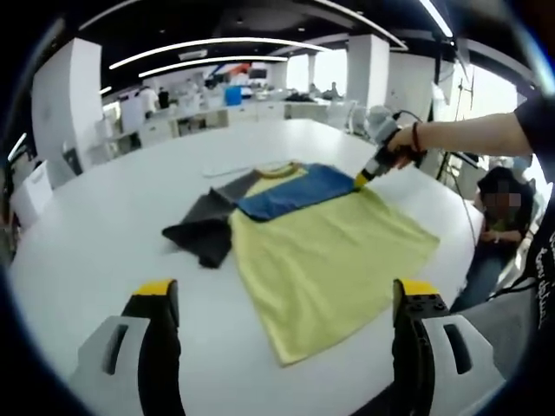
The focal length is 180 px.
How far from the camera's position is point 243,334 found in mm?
171

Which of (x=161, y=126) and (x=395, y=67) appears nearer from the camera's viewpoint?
(x=161, y=126)

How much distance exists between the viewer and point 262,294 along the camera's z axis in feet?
0.718

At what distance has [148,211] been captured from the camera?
34.3 centimetres

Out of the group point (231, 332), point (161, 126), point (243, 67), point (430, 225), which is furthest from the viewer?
point (243, 67)

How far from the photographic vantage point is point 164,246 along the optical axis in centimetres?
26.9

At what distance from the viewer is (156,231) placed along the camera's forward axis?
29.6cm

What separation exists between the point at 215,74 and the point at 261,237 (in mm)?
6211

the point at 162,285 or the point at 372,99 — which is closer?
the point at 162,285

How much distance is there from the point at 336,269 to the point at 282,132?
2.486 feet

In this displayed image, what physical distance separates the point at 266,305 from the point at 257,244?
0.343 feet

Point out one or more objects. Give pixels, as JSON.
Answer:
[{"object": "white table", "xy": [94, 251]}]

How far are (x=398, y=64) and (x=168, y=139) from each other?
17.427ft

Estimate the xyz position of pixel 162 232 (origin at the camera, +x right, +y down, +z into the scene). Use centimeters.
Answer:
(-20.0, 4.8, 25.3)

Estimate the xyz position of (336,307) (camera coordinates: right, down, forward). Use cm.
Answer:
(6.7, 13.2, 20.2)

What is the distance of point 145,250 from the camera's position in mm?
255

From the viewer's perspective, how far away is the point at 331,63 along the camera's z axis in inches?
171.35

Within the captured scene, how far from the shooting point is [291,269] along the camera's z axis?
251mm
